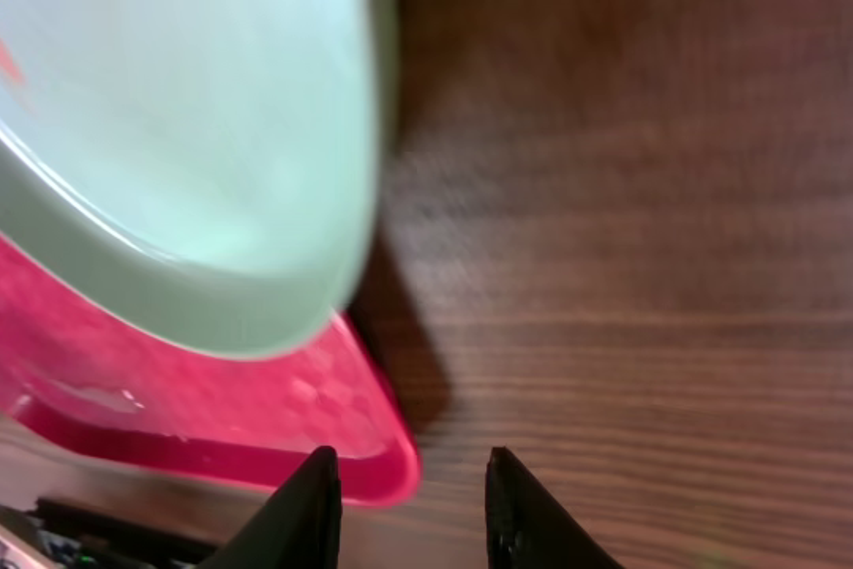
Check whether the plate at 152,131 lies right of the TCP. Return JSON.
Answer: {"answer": false}
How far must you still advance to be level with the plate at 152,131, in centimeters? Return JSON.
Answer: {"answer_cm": 7.2}
